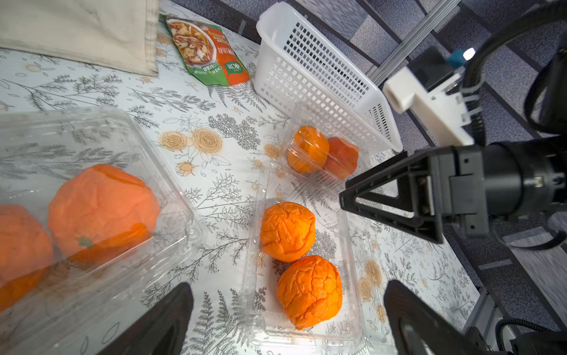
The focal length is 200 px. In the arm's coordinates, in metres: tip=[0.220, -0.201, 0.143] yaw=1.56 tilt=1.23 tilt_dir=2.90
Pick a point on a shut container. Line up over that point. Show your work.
Shut container: pixel (101, 190)
Going straight down, the gripper lands at: (208, 319)
Gap right in the image ≈ -0.104 m
Gap up in the image ≈ 0.058 m
Image right, in the arm's axes = (cos(yaw), sin(yaw)) = (cos(1.56), sin(1.56)) = (0.011, 1.000)
Image up, in the arm's axes = (-sin(yaw), cos(yaw)) = (-1.000, 0.011)
Move = gap right * image right + gap up * image up = -0.104 * (0.011, 1.000) + 0.058 * (-1.000, 0.011) = (-0.059, -0.103) m
Target = tip + move = (0.220, -0.201) + (-0.059, -0.103) = (0.161, -0.304) m
Distance to move = sqrt((-0.059)^2 + (-0.103)^2) = 0.119 m
Lined up to begin with (within 0.02 m)? 0.119 >= 0.02, so no
